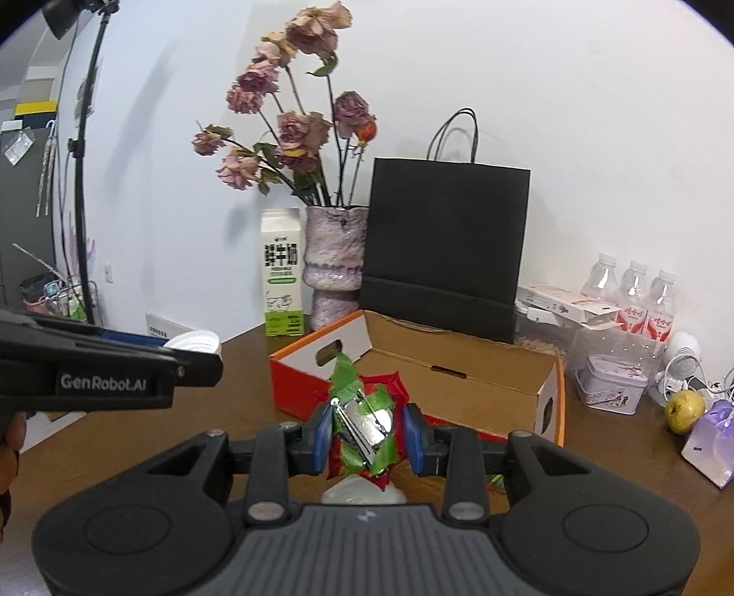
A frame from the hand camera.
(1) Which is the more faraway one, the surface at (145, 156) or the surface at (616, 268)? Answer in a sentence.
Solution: The surface at (145, 156) is further.
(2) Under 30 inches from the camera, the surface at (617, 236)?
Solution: yes
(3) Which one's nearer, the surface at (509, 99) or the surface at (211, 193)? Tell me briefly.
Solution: the surface at (509, 99)
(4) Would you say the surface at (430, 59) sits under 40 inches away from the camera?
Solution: yes
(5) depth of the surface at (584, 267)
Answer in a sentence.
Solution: Its depth is about 19.9 inches.
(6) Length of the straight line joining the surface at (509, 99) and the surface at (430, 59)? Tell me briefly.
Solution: About 6.7 inches, straight-line.
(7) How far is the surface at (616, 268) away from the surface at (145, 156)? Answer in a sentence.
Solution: The distance is about 54.7 inches.
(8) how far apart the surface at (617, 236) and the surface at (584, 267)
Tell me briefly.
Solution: ~3.5 inches
